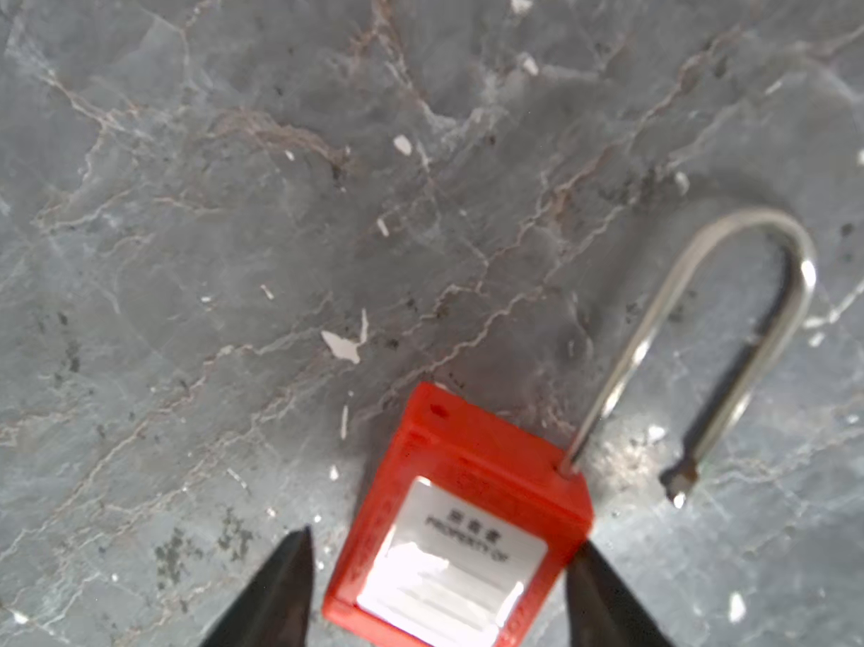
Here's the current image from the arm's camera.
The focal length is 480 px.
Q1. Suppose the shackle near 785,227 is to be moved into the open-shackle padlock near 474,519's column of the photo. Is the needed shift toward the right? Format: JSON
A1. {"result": "no"}

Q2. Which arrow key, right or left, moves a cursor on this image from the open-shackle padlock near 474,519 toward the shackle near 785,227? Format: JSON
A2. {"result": "right"}

